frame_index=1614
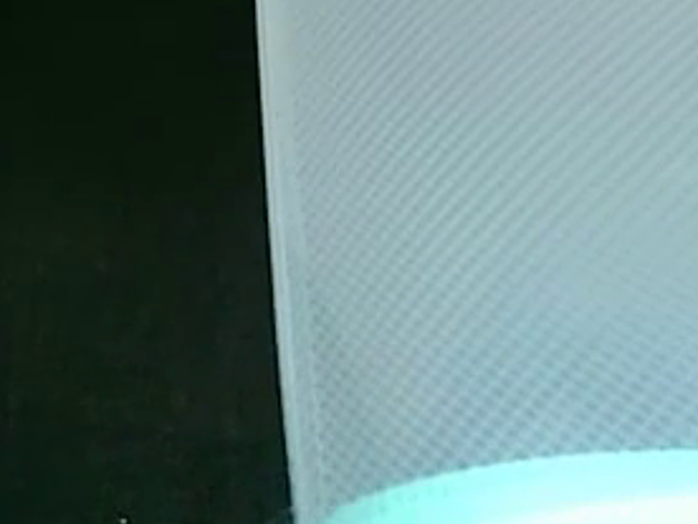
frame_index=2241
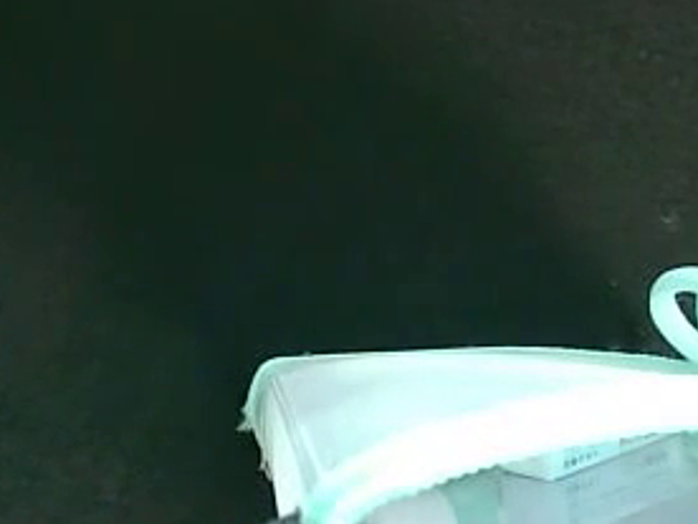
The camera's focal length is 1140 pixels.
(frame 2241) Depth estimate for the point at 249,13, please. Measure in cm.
29.4 cm

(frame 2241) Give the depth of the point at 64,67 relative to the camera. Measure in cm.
29.0 cm

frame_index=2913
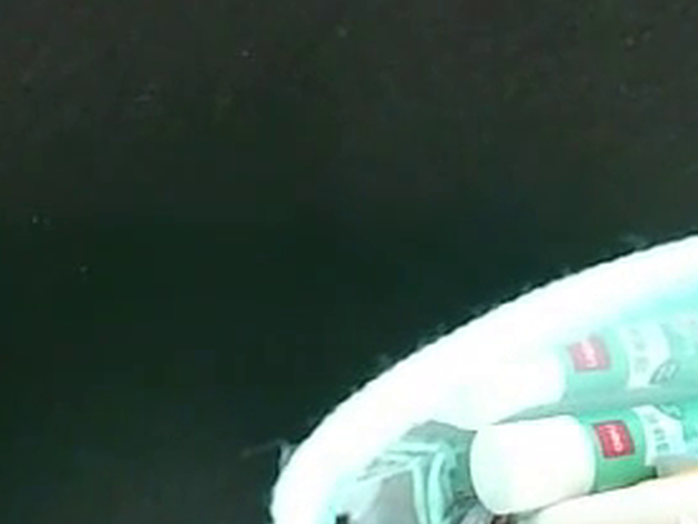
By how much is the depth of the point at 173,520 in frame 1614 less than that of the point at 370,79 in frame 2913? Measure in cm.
8.3 cm

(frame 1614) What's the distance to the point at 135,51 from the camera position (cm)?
24.9 cm

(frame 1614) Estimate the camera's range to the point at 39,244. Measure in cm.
25.3 cm

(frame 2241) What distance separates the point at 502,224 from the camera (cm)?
28.5 cm

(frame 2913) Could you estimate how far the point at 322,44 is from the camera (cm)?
34.2 cm

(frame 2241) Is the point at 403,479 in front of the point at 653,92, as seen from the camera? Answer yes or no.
Yes

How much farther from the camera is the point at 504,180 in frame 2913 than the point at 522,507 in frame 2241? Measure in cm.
13.7 cm

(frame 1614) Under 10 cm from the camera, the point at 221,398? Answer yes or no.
No

